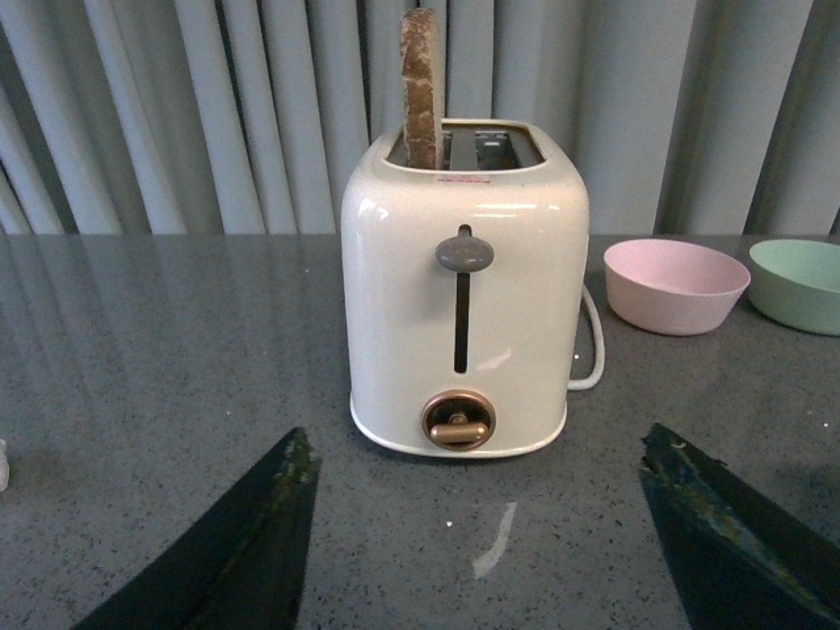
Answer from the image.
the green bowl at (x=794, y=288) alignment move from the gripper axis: 29.3 centimeters right; 11.5 centimeters down
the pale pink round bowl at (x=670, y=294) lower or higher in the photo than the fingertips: higher
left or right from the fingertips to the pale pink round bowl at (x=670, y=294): right
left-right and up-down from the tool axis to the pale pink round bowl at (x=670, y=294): 18.2 centimeters right; 11.1 centimeters down
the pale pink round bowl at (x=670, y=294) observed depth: 39.7 centimeters
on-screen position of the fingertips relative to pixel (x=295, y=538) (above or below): above
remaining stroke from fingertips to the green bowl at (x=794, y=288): 29.7 centimeters
